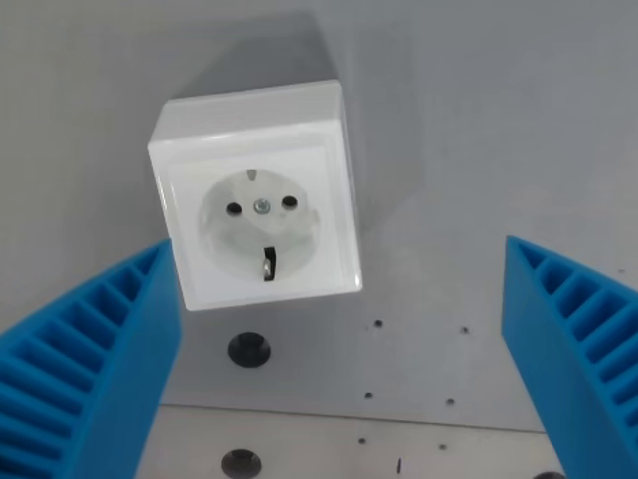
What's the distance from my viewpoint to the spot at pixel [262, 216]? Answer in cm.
Somewhere near 28.4cm.
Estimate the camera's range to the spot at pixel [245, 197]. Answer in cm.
Close to 27.9cm.
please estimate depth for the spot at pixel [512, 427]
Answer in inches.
I'd say 14.3in.
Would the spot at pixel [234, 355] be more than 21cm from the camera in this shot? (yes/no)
Yes.
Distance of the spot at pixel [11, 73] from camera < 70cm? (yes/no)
Yes.
